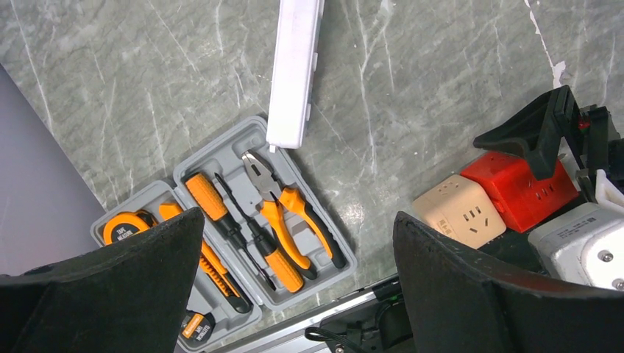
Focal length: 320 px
Suppose a calibration error shifted a marker from the beige cube socket located at <453, 207> to the white power strip located at <291, 53>. In which direction is the shift, left or right?
a) right
b) left
-> b)
Before grasping, the arm should get the red plug located at <527, 198> into the image centre. Should the camera yaw right or left?
a) right
b) left
-> a)
If the white power strip located at <291, 53> and the beige cube socket located at <453, 207> swapped places, which way would the beige cube socket located at <453, 207> have to move across the image, right or left?
a) right
b) left
-> b)
Which direction, left or right, in the camera's frame, would you tell someone to slide the red plug located at <527, 198> so it sits level with the gripper side to side?
a) right
b) left
-> b)
